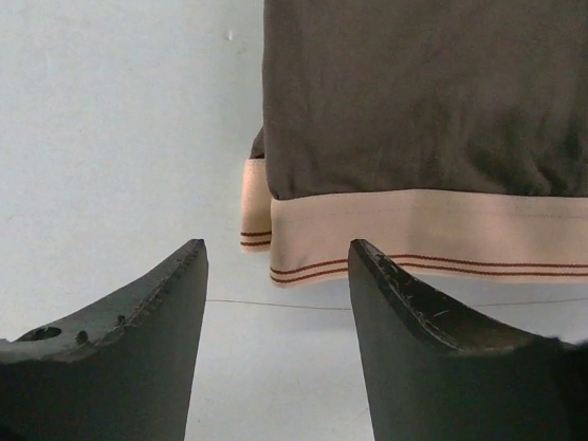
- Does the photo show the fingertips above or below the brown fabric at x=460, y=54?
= below
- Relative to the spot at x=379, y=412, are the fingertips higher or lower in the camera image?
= higher
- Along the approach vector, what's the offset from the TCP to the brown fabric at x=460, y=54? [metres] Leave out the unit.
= 0.065
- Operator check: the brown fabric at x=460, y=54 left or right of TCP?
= right
